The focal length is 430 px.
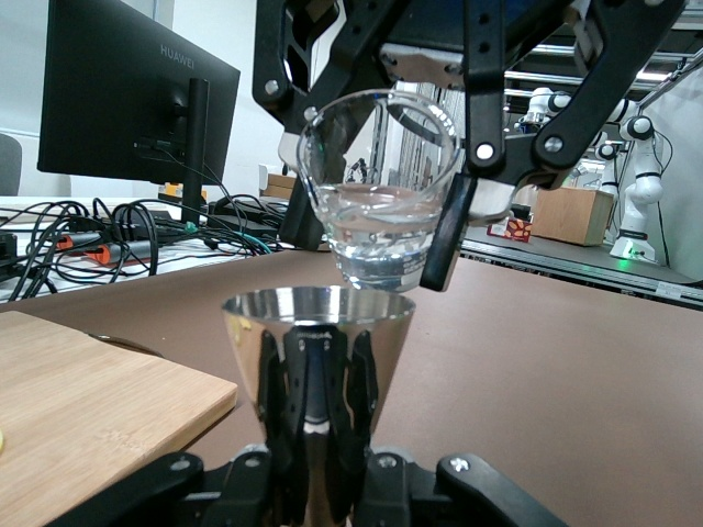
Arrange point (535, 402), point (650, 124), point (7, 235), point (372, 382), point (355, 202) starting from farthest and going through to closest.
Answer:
1. point (650, 124)
2. point (7, 235)
3. point (535, 402)
4. point (355, 202)
5. point (372, 382)

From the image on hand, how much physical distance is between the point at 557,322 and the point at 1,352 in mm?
732

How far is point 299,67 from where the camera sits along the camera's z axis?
19.1cm

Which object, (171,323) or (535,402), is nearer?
(535,402)

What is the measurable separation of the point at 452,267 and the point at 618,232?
2.478 metres

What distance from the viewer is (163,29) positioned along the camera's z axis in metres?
0.865

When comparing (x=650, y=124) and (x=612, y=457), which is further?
(x=650, y=124)

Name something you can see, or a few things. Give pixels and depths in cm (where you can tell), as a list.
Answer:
- clear glass (379, 209)
- monitor (132, 99): 82.5 cm
- shiny metal cone-shaped cup (319, 335): 8.9 cm

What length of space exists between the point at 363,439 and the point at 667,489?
0.331 meters

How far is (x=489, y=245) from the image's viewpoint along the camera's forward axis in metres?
1.899

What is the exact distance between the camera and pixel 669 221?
2179 mm

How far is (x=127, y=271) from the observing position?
0.610 metres

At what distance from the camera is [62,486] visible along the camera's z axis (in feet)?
0.665

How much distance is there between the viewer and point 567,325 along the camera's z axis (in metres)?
0.707

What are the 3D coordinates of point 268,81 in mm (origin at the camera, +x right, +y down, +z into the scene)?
(-37, -80, 181)

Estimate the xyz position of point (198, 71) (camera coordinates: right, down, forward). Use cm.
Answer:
(-36.9, -46.0, 98.9)

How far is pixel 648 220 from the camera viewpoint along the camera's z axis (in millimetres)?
2178

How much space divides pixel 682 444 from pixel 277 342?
1.458 feet
